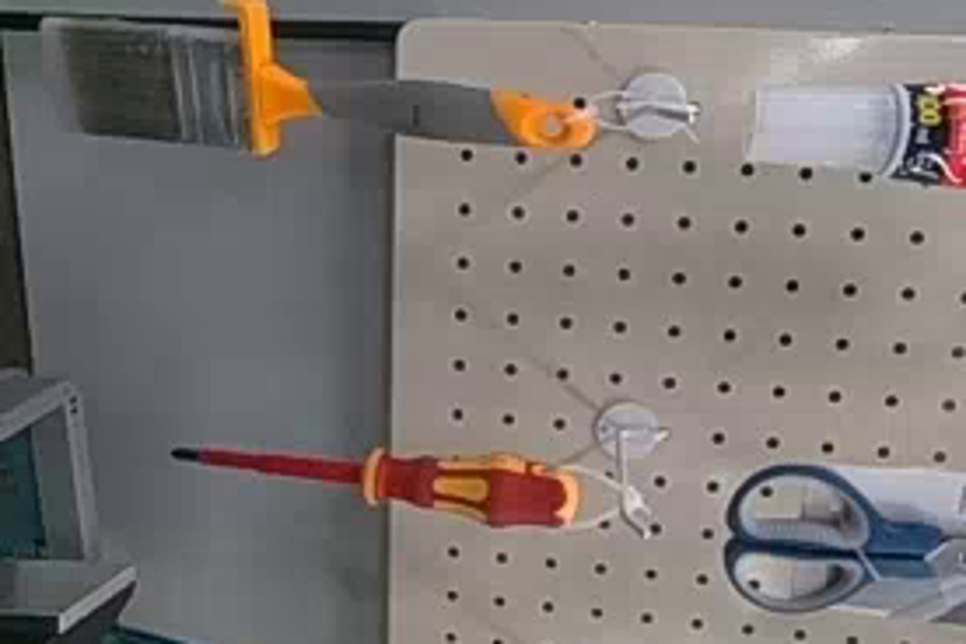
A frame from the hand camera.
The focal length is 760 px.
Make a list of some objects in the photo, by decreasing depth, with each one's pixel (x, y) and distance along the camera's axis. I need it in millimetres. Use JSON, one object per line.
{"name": "white hook", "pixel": [624, 432], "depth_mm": 415}
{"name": "white hook", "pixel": [652, 106], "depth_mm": 380}
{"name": "red yellow screwdriver", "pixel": [495, 491], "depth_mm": 340}

